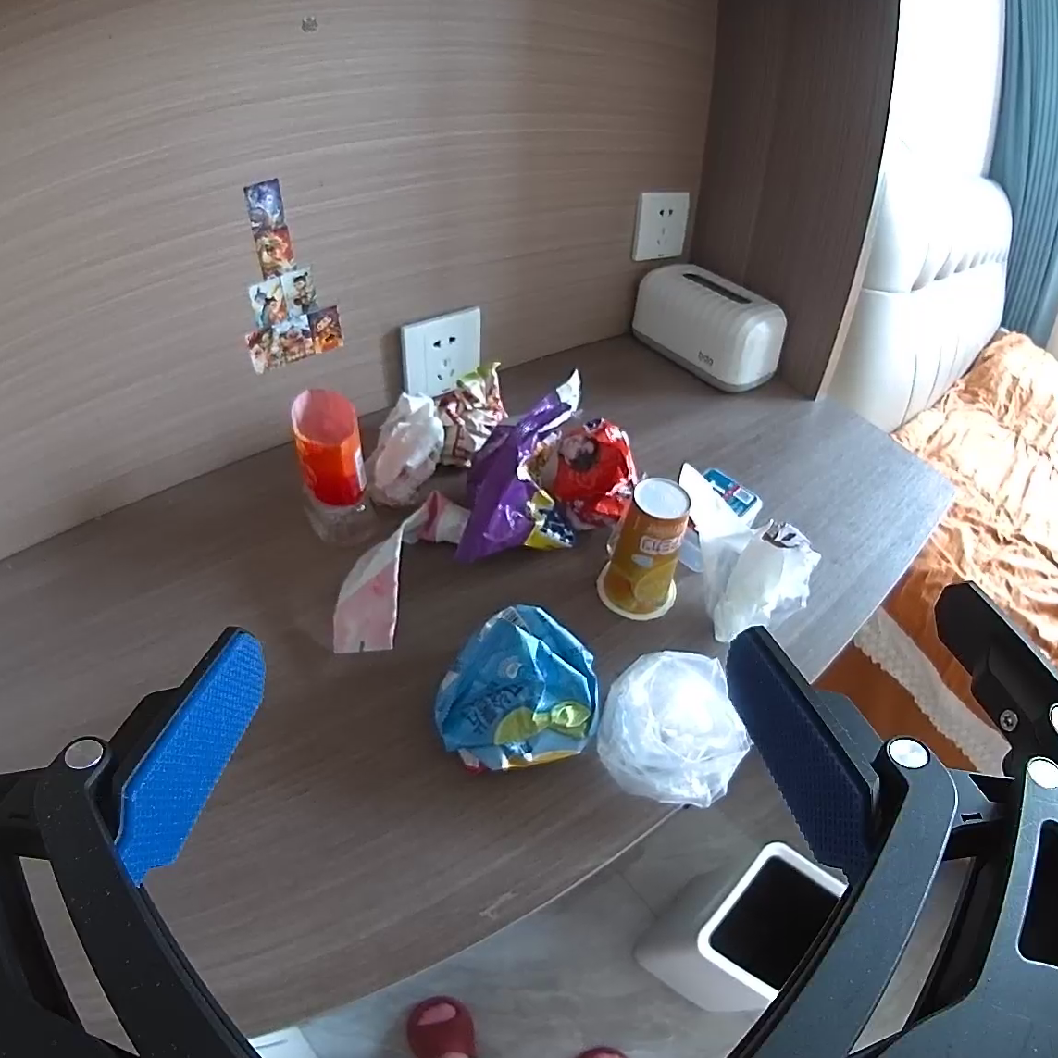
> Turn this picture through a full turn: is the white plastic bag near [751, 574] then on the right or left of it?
Right.
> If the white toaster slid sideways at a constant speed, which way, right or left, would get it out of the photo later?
Left.
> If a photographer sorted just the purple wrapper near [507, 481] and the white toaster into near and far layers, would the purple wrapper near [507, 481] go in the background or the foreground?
The foreground.
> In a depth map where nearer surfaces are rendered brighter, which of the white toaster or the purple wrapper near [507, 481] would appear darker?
The white toaster.
